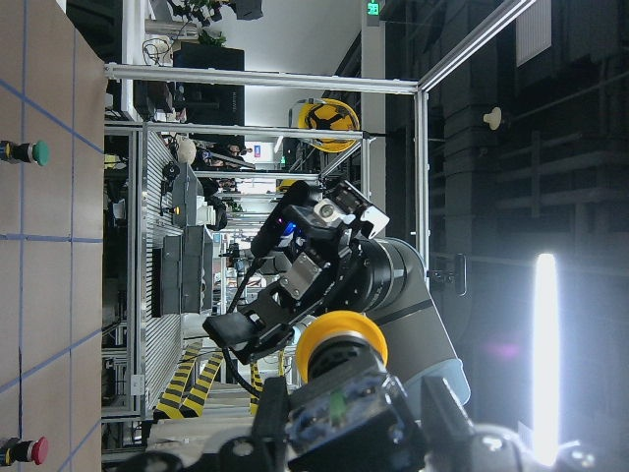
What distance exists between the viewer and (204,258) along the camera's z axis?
2042mm

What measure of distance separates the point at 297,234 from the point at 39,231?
2.223ft

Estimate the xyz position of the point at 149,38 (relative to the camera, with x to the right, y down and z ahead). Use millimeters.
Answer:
(-806, -958, 2193)

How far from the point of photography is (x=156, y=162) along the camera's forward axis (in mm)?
1915

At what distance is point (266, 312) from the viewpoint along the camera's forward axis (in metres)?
0.342

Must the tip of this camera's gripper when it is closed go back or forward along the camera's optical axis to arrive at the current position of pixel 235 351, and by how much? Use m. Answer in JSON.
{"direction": "forward", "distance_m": 0.163}

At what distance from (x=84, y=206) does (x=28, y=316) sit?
360 millimetres

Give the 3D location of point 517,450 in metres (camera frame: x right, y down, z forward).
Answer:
(0.047, 0.050, 0.106)

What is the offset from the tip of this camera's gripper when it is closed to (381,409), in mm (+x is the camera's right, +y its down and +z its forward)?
(6, -9, -31)

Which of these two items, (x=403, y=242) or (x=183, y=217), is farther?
(x=183, y=217)

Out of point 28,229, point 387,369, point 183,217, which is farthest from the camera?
point 183,217

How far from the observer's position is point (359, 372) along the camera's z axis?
14.5 cm

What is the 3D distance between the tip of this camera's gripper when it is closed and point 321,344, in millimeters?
29

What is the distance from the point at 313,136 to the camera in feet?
6.299

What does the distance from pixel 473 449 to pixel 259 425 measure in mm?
53

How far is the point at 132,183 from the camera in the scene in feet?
5.620

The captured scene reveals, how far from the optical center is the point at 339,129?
6.868 feet

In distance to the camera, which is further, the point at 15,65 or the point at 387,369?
the point at 15,65

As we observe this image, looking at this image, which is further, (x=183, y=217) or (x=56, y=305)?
(x=183, y=217)

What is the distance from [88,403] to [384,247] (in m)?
1.063

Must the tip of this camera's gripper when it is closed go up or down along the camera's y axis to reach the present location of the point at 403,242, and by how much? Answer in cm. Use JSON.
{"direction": "up", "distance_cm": 5.3}

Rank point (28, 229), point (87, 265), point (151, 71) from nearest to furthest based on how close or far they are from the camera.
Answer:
1. point (28, 229)
2. point (87, 265)
3. point (151, 71)

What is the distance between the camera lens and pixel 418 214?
4.457 feet

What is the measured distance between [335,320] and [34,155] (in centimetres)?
65.9

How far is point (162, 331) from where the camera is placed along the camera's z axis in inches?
81.44

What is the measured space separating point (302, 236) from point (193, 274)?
1.676 metres

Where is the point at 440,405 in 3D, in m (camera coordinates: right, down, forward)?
(0.033, 0.045, 0.123)
